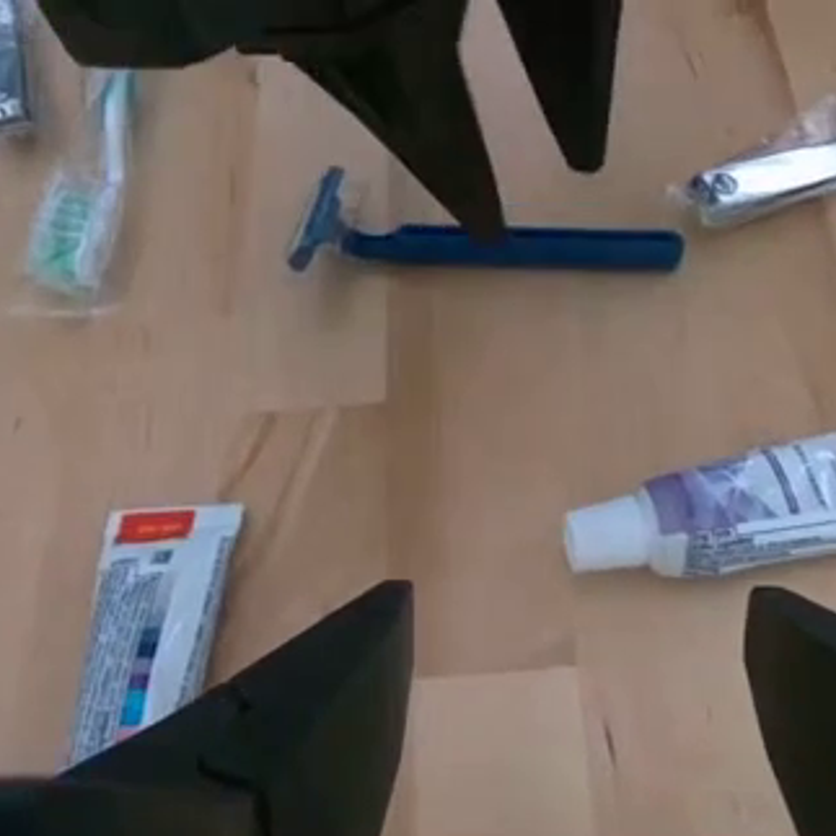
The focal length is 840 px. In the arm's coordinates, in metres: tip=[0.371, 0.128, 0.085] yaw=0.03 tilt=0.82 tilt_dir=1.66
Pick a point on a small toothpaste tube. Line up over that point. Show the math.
Small toothpaste tube: pixel (772, 506)
Going straight down, the gripper lands at: (586, 735)
Gap right in the image ≈ 0.046 m
Gap up in the image ≈ 0.051 m
Image right, in the arm's axes = (cos(yaw), sin(yaw)) = (cos(0.03), sin(0.03)) = (1.000, 0.030)
Image up, in the arm's axes = (-sin(yaw), cos(yaw)) = (-0.030, 1.000)
Move = gap right × image right + gap up × image up = 0.046 × (1.000, 0.030) + 0.051 × (-0.030, 1.000) = (0.044, 0.052) m
Target = tip + move = (0.371, 0.128) + (0.044, 0.052) = (0.415, 0.180) m
Distance to move = √(0.044² + 0.052²) = 0.068 m
Lined up to begin with (within 0.02 m)? 0.068 ≥ 0.02, so no
